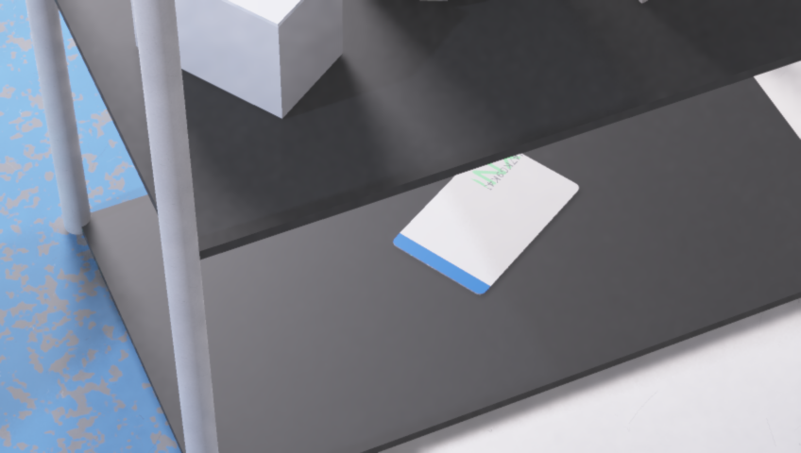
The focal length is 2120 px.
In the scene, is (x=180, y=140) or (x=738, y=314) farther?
(x=738, y=314)

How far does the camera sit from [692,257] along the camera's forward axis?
1.031 m

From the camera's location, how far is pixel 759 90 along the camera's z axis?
3.614ft

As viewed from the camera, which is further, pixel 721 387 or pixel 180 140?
pixel 721 387

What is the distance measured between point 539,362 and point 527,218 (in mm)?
87

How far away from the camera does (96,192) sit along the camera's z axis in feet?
3.474

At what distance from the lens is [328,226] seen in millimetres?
1040

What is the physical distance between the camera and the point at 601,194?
105.5cm

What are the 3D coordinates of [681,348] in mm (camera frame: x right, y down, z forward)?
(133, 58, 1003)

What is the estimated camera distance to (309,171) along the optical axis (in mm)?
827

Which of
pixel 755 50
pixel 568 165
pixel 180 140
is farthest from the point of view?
pixel 568 165

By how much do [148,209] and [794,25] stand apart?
1.113 feet

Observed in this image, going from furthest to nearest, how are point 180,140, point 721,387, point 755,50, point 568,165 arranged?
point 568,165 > point 721,387 > point 755,50 > point 180,140

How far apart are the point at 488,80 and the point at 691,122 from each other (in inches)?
10.01

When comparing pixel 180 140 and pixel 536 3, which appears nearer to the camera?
pixel 180 140

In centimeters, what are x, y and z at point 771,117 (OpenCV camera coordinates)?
(19.0, -5.6, 109.0)

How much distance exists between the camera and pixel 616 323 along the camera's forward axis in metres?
1.005

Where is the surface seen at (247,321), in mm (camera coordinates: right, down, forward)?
(-72, 45, 1003)

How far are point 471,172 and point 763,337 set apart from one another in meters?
0.167

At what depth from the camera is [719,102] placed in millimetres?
1096

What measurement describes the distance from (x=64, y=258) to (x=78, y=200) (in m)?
0.031

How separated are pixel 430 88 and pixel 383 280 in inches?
7.23

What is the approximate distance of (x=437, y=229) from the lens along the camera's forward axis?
1038 millimetres
